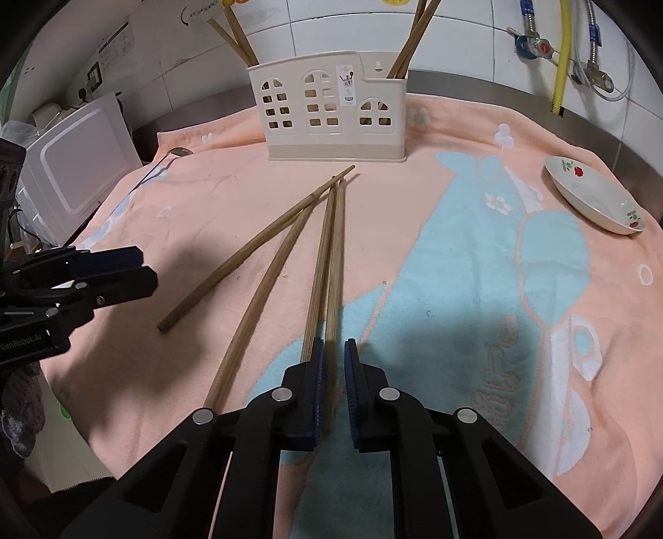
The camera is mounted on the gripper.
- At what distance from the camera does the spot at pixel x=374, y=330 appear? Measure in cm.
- 14.2 centimetres.
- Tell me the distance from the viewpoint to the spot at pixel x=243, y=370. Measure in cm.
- 13.3 centimetres.
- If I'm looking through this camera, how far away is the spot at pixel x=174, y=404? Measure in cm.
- 11.9 centimetres.
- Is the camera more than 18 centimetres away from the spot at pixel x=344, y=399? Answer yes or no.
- No.
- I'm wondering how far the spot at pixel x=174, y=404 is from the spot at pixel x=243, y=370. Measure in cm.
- 5.2 centimetres.
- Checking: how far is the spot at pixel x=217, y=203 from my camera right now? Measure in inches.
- 10.4 inches.
